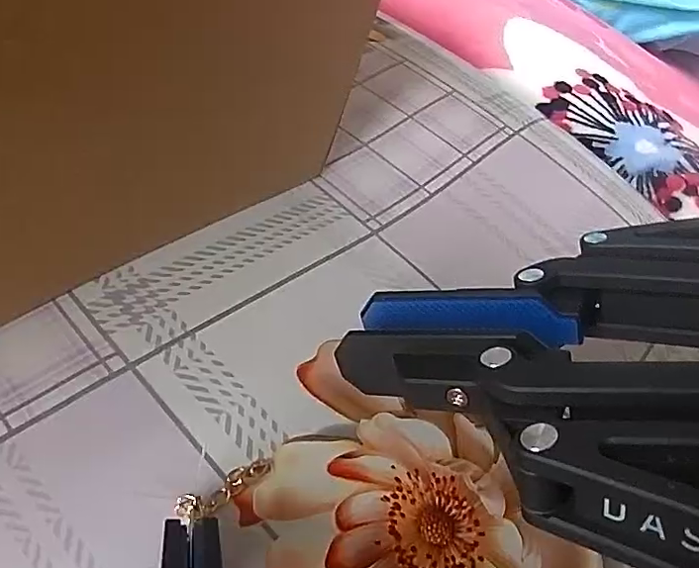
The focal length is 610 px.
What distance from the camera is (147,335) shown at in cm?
15.2

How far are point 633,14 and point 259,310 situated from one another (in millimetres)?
592

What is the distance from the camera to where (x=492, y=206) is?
9.19 inches

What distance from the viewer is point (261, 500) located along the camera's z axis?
5.21 inches

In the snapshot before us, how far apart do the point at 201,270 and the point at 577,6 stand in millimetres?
518

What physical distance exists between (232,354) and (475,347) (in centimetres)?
6.4

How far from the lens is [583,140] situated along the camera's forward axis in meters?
0.311

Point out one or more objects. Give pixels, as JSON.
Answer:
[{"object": "thin gold chain", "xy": [235, 483]}]

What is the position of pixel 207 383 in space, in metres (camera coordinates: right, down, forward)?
(-0.036, 0.025, 0.149)

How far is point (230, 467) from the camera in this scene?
135 mm

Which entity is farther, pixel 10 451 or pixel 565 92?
pixel 565 92

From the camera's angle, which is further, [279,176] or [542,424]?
[279,176]

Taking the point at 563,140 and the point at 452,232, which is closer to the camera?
the point at 452,232

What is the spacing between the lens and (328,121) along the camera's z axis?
0.651 feet

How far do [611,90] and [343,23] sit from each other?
0.231 meters

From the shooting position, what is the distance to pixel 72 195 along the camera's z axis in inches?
5.06

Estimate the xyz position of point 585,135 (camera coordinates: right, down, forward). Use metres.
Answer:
(0.132, -0.084, 0.311)

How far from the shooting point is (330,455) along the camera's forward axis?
0.480 feet
